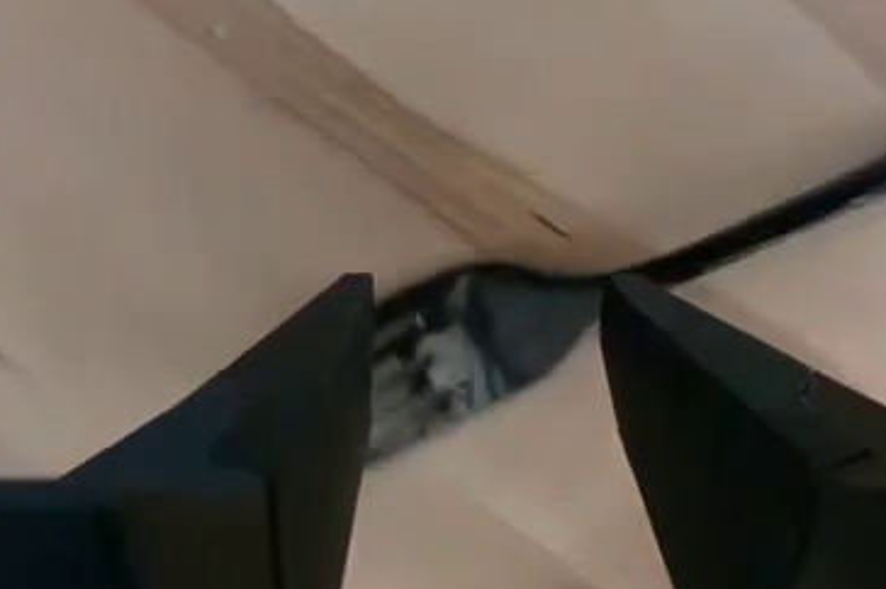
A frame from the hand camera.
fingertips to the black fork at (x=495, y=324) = 1.6 cm
